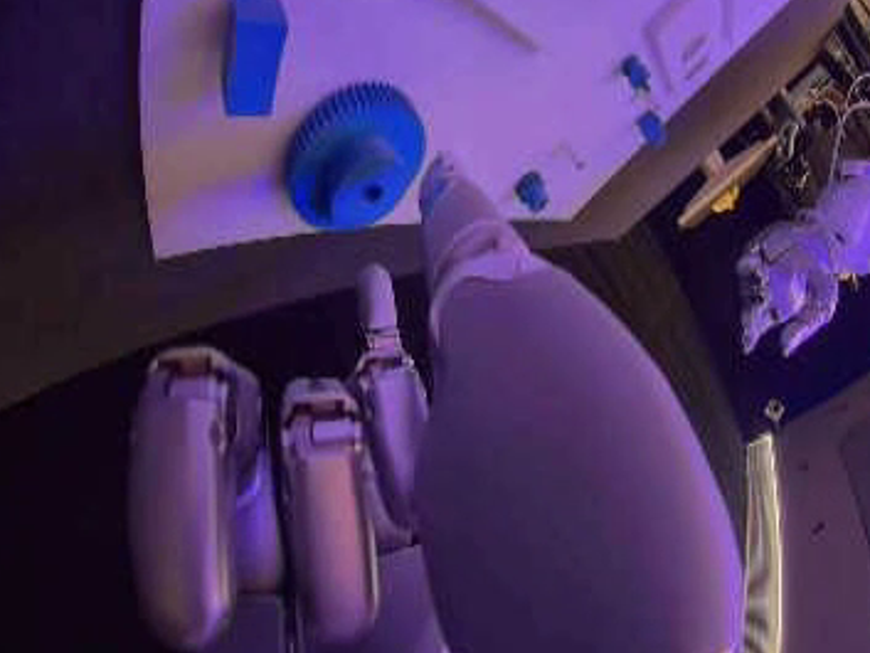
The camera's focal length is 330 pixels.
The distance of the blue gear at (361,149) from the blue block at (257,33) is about 6.1cm.
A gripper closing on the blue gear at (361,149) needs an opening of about 5.6cm.
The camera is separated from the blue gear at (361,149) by 11.2cm.
